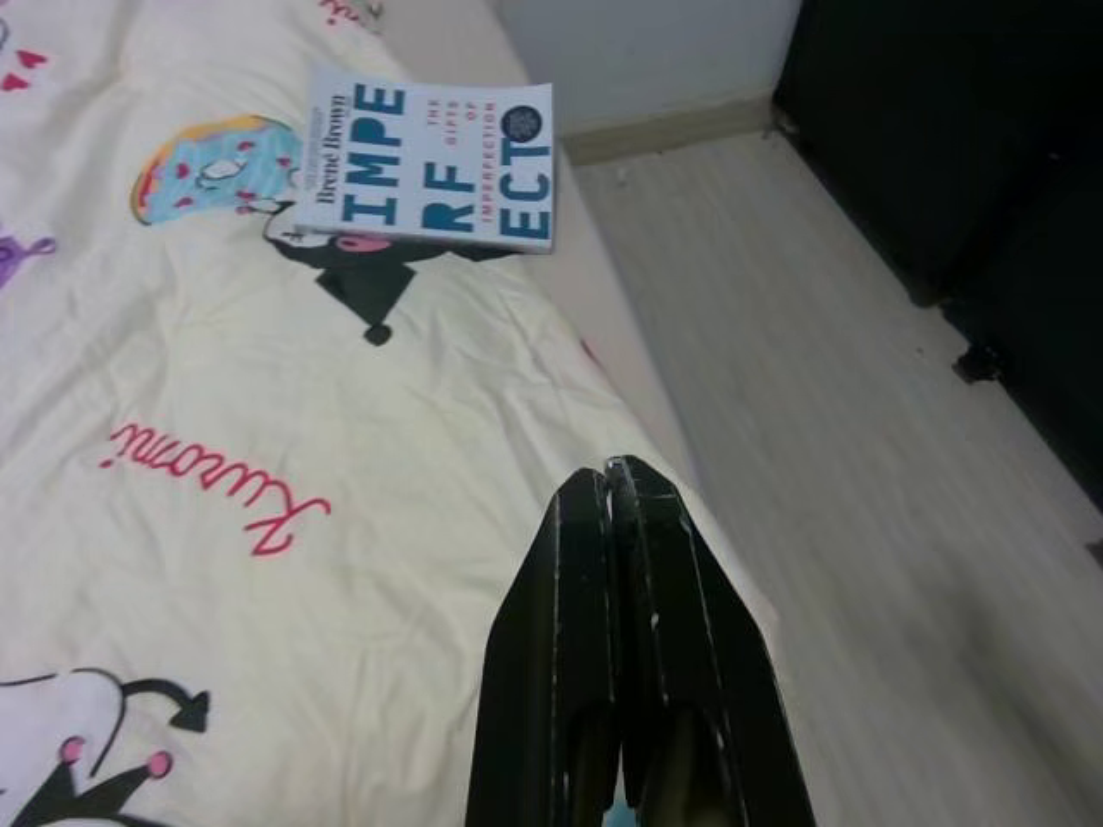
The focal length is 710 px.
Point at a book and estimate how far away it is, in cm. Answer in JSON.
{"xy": [433, 159], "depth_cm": 56.1}
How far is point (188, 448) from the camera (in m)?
0.416
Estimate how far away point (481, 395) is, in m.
0.429
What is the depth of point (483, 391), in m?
0.431
